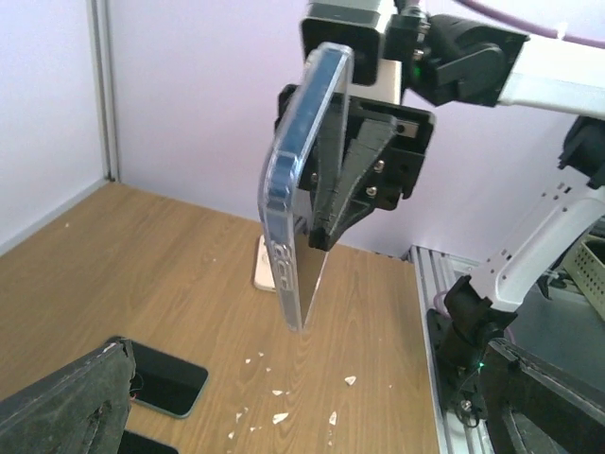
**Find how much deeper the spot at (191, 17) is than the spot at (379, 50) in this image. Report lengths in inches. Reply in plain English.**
Something like 19.5 inches.

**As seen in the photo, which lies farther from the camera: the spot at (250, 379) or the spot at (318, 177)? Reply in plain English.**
The spot at (250, 379), by depth.

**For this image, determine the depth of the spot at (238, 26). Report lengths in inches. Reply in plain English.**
Maybe 26.6 inches.

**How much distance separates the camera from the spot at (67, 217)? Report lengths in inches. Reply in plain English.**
27.4 inches.

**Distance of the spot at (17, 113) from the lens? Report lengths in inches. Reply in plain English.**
23.1 inches.

